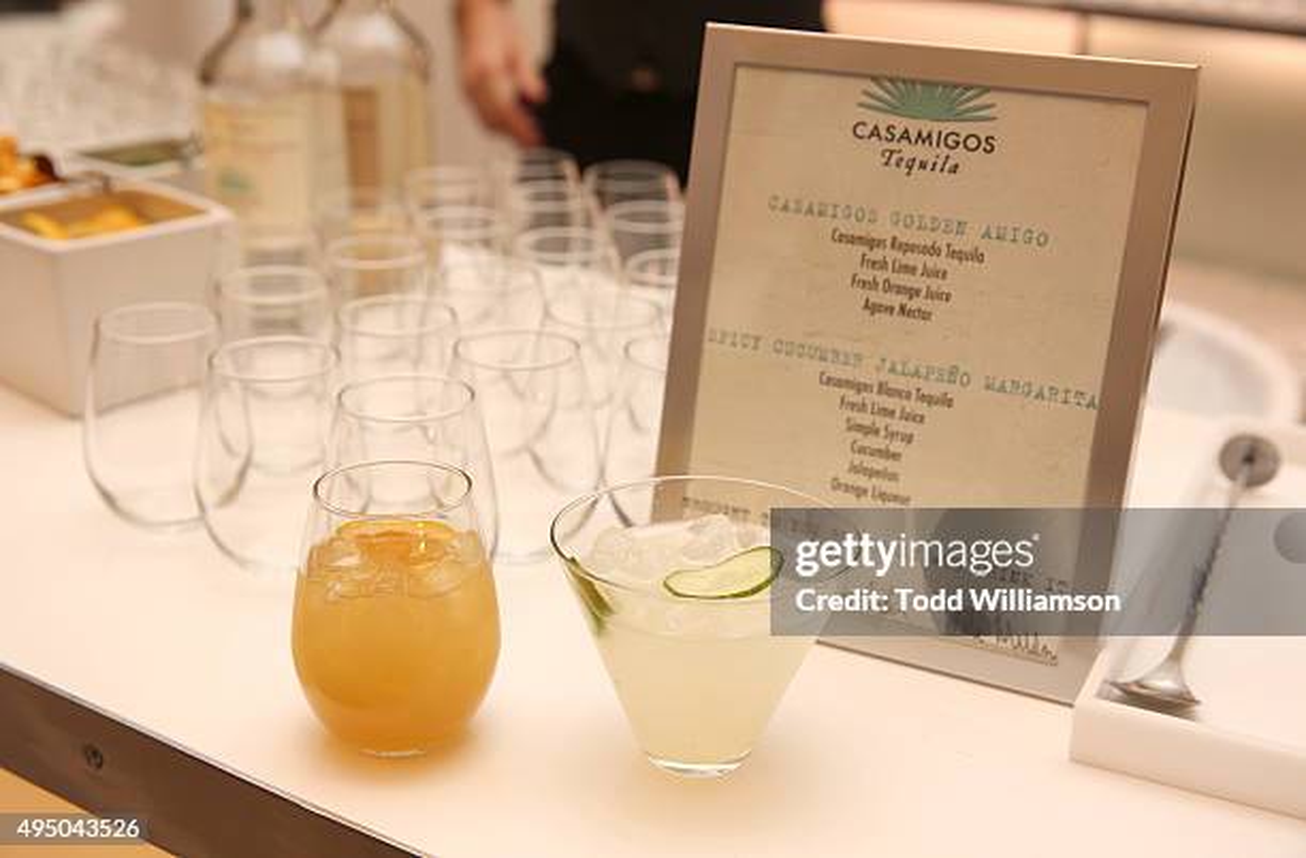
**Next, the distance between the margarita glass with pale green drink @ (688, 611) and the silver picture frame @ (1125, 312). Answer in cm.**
approx. 22.4 centimeters

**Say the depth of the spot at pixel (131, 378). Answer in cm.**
approx. 111.3 centimeters

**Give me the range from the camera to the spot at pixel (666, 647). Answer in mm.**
approx. 863 millimeters

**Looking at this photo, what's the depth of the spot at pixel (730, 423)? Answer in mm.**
approx. 1028 millimeters

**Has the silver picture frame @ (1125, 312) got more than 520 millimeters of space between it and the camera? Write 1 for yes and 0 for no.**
1

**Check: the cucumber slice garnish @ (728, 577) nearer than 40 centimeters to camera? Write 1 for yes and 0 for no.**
0

